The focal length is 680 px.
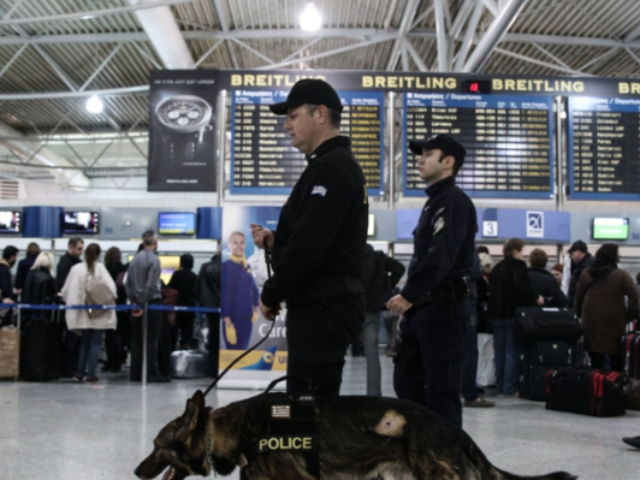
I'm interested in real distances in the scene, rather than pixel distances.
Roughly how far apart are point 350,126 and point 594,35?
8679mm

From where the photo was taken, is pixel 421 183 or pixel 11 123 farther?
pixel 11 123

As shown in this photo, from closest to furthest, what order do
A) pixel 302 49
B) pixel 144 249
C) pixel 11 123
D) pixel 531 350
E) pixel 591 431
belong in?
pixel 591 431
pixel 531 350
pixel 144 249
pixel 302 49
pixel 11 123

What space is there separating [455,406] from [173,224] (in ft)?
35.1

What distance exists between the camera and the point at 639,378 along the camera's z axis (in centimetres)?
701

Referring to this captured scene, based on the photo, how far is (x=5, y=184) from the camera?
26.3m

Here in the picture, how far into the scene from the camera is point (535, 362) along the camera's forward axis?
733 centimetres

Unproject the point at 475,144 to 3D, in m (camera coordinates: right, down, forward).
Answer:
(2.03, -1.24, 8.89)

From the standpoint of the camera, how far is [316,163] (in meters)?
2.62

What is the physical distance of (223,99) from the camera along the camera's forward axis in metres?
8.70

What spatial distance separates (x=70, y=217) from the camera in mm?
13309

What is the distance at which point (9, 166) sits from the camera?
24683mm

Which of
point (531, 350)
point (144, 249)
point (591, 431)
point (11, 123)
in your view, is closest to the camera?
point (591, 431)

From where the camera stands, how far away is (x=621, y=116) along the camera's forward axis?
8.99 m

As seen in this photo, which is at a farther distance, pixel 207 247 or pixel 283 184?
pixel 207 247

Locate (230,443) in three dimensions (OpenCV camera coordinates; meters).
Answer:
(-0.31, 0.70, 2.30)

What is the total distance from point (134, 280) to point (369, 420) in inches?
268

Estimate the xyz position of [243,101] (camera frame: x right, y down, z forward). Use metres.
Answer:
(-0.98, -1.78, 8.83)

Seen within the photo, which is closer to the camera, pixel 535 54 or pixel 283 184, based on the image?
pixel 283 184

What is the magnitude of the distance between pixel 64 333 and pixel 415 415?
779cm

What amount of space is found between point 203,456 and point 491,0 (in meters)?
8.62

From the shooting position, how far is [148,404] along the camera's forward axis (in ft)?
21.4

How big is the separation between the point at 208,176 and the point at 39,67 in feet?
33.6
